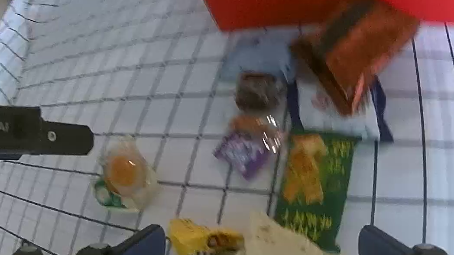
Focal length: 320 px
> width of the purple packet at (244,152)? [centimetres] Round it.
Around 3 cm.
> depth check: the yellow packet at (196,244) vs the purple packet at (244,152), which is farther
The purple packet.
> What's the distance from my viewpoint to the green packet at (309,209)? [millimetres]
Around 214 mm.
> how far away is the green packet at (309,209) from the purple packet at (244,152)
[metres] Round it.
Around 0.07 m.
